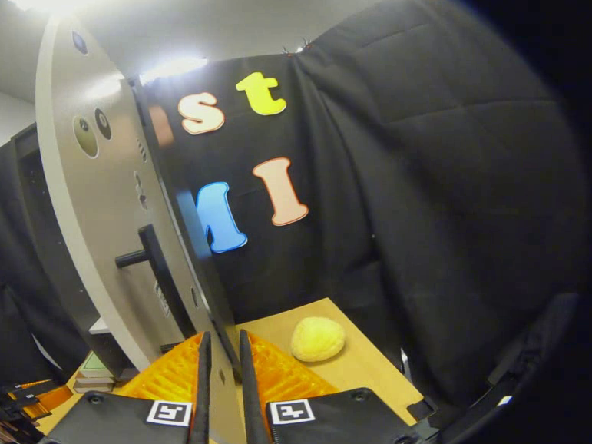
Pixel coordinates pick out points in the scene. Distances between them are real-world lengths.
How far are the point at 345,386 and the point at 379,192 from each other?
778mm

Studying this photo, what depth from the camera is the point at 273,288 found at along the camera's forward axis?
3.341ft

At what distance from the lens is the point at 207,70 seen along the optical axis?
35.73 inches

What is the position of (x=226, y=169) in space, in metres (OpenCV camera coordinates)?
(-0.271, -0.243, 0.936)

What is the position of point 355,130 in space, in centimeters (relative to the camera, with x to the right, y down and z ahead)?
(27.4, -42.2, 95.2)

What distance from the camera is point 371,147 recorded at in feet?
3.04

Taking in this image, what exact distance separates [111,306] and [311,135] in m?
1.08

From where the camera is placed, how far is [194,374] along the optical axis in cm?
8.1

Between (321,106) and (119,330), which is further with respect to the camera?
(321,106)

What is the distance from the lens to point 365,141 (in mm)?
938

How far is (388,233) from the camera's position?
3.142 ft

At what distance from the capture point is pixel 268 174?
3.276 feet

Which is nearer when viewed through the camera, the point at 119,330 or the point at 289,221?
the point at 119,330

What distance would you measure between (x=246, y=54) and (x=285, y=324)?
146.1 centimetres

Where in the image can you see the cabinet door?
[98, 203]

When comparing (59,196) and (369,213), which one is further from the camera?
(369,213)

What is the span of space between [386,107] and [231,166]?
26.86 inches

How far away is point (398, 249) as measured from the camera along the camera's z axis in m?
0.93
